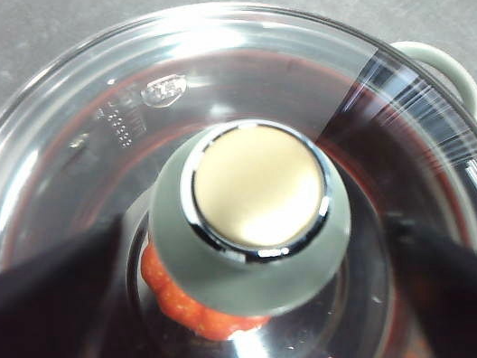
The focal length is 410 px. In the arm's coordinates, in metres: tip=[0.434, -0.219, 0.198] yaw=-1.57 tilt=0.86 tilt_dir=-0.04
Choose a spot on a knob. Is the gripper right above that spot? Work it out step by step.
Knob: pixel (257, 213)
Going straight down, the gripper lands at: (254, 224)
Error right in the image ≈ 0.001 m
Error up in the image ≈ -0.001 m
Image right, in the arm's axes = (cos(yaw), sin(yaw)) = (cos(-1.57), sin(-1.57)) = (0.001, -1.000)
Image up, in the arm's axes = (-sin(yaw), cos(yaw)) = (1.000, 0.001)
Move = error right × image right + error up × image up = 0.001 × (0.001, -1.000) + (-0.001) × (1.000, 0.001) = (-0.001, -0.001) m
Goal = tip + move = (0.434, -0.219) + (-0.001, -0.001) = (0.433, -0.220) m
Length of the move = √((-0.001)² + (-0.001)²) = 0.001 m
Lined up (within 0.02 m)? 0.001 < 0.02, so yes
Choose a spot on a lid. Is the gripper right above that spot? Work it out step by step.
Lid: pixel (96, 123)
Going straight down, the gripper lands at: (254, 224)
Error right in the image ≈ -0.075 m
Error up in the image ≈ 0.065 m
Image right, in the arm's axes = (cos(yaw), sin(yaw)) = (cos(-1.57), sin(-1.57)) = (0.001, -1.000)
Image up, in the arm's axes = (-sin(yaw), cos(yaw)) = (1.000, 0.001)
Move = error right × image right + error up × image up = -0.075 × (0.001, -1.000) + 0.065 × (1.000, 0.001) = (0.065, 0.075) m
Goal = tip + move = (0.434, -0.219) + (0.065, 0.075) = (0.499, -0.144) m
Length of the move = √(0.065² + 0.075²) = 0.099 m
Lined up (within 0.02 m)? 0.099 ≥ 0.02, so no
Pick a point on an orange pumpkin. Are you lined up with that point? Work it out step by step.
Orange pumpkin: pixel (190, 311)
Going straight down, the gripper lands at: (254, 224)
Error right in the image ≈ -0.011 m
Error up in the image ≈ -0.034 m
Image right, in the arm's axes = (cos(yaw), sin(yaw)) = (cos(-1.57), sin(-1.57)) = (0.001, -1.000)
Image up, in the arm's axes = (-sin(yaw), cos(yaw)) = (1.000, 0.001)
Move = error right × image right + error up × image up = -0.011 × (0.001, -1.000) + (-0.034) × (1.000, 0.001) = (-0.034, 0.011) m
Goal = tip + move = (0.434, -0.219) + (-0.034, 0.011) = (0.400, -0.208) m
Length of the move = √((-0.034)² + 0.011²) = 0.036 m
Lined up (within 0.02 m)? 0.036 ≥ 0.02, so no
